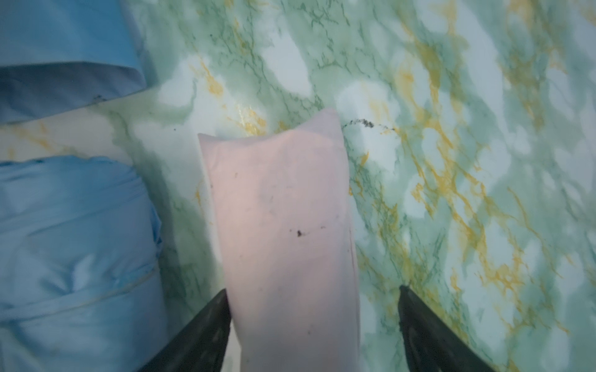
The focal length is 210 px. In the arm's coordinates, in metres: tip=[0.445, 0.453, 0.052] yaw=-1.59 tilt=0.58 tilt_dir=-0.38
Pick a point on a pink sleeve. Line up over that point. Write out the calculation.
Pink sleeve: at (277, 205)
Spot straight below the gripper: (310, 300)
Gap right in the image: about -0.017 m
Gap up in the image: about 0.041 m
Image right, in the arm's axes = (cos(yaw), sin(yaw)) = (cos(-1.59), sin(-1.59)) = (-0.019, -1.000)
Image up, in the arm's axes = (-sin(yaw), cos(yaw)) = (1.000, -0.019)
Move = gap right * image right + gap up * image up = -0.017 * (-0.019, -1.000) + 0.041 * (1.000, -0.019) = (0.041, 0.016) m
Goal = tip + move = (0.445, 0.453) + (0.041, 0.016) = (0.486, 0.469) m
Distance to move = sqrt(0.041^2 + 0.016^2) = 0.044 m
Lined up to begin with (within 0.02 m)? 0.044 >= 0.02, so no
